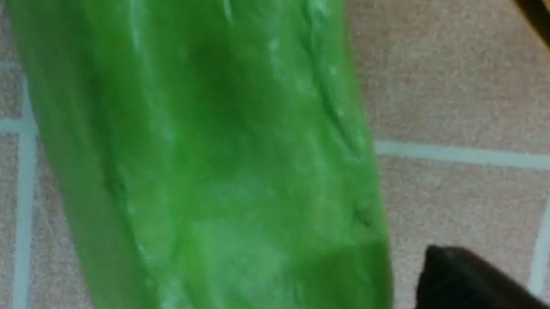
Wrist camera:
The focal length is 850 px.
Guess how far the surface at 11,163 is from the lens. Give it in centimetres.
about 15.2 centimetres
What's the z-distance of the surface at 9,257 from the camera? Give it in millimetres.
about 159 millimetres
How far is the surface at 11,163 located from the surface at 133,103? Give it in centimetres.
about 5.6 centimetres
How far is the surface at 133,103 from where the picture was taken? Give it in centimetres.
about 10.7 centimetres
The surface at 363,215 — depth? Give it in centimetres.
about 12.2 centimetres
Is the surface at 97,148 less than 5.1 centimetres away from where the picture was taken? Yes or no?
no
